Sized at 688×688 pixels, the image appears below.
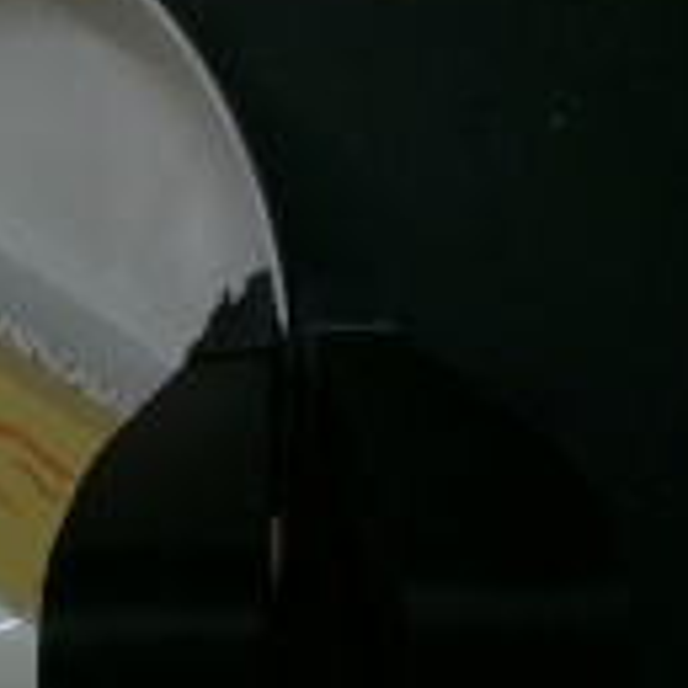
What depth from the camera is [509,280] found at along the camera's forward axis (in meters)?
0.156

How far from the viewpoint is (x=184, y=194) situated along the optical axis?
0.464 ft

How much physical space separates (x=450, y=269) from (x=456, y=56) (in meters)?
0.029

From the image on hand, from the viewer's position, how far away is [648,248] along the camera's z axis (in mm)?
156

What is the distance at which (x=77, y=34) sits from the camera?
137 mm

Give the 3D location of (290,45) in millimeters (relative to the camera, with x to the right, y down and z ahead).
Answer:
(-10, -41, 150)

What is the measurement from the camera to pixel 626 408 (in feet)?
0.522

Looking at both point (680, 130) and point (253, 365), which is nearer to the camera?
point (253, 365)

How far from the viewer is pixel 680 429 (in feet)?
0.524

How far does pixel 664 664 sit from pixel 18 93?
0.459 ft

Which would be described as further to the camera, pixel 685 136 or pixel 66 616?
pixel 685 136

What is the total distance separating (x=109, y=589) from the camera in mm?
72

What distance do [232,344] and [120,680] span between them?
0.048 m

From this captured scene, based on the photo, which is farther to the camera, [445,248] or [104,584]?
[445,248]

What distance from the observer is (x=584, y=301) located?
0.157 m

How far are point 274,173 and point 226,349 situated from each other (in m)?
0.046

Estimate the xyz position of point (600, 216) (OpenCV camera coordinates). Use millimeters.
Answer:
(46, -17, 155)

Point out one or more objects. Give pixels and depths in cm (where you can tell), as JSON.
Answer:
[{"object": "dark handle", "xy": [306, 578]}, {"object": "pan", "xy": [24, 104], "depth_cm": 14.0}]
